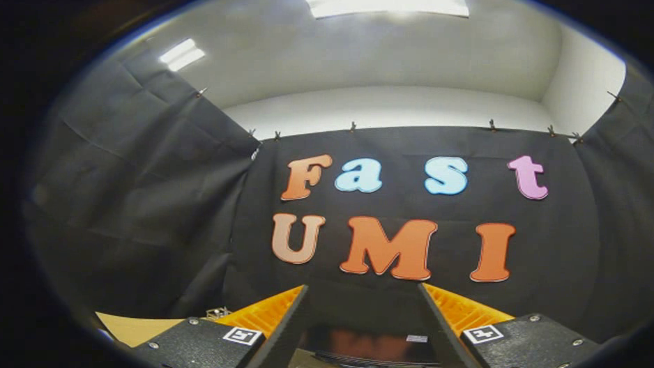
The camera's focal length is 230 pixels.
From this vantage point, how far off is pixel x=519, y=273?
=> 62 cm.
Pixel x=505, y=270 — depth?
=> 66 cm.
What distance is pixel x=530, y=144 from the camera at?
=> 87 cm.
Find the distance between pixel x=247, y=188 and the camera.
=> 148 cm.
